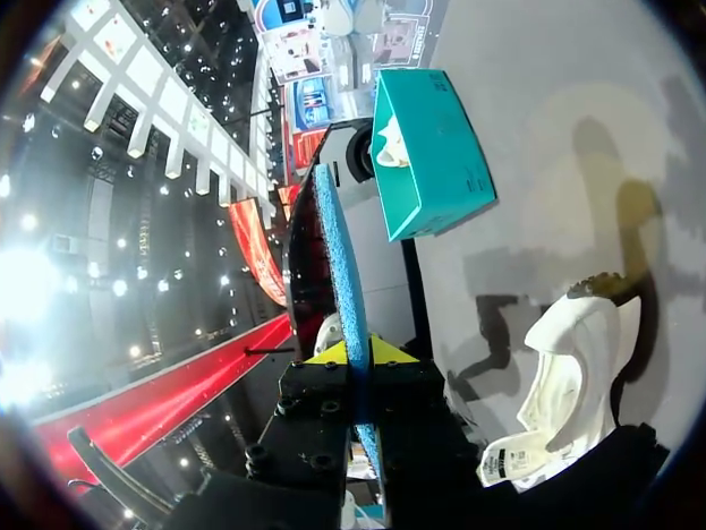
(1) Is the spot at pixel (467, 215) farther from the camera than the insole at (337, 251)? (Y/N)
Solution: Y
